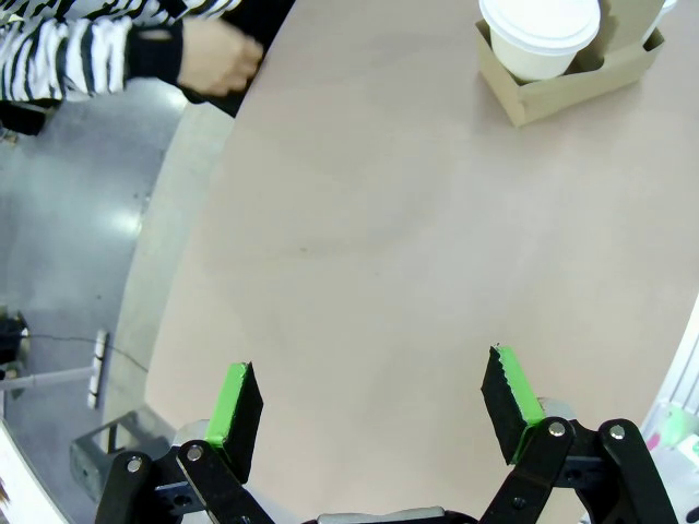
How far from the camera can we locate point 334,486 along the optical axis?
43.2cm

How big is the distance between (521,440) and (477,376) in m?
0.30

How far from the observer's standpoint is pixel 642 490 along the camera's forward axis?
6.5 cm

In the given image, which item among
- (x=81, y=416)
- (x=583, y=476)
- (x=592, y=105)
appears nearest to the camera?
(x=583, y=476)

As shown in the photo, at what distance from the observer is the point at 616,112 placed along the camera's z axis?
0.34 metres

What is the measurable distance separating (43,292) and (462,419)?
285.2 cm

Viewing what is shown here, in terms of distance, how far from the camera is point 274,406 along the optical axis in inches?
18.22

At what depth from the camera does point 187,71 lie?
1.331 feet

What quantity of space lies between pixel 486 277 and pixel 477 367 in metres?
0.09

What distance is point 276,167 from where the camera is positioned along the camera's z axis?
47.3cm

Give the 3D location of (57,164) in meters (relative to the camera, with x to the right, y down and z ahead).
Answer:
(-2.016, -0.715, 2.147)

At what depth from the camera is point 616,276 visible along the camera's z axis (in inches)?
13.25

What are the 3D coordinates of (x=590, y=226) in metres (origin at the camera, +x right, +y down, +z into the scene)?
(0.243, -0.042, 0.347)

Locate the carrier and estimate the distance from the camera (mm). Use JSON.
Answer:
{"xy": [568, 88], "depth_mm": 302}

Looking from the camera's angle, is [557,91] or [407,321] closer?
[557,91]

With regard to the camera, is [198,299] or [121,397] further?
[121,397]

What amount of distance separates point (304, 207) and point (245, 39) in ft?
0.76

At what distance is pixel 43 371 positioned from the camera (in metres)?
2.17
